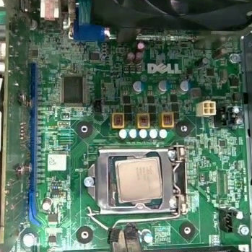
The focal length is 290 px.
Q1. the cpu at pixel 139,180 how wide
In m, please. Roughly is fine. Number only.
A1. 0.03

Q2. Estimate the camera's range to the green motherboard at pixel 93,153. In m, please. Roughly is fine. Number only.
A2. 0.21

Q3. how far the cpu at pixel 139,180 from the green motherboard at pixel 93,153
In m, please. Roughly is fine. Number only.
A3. 0.04

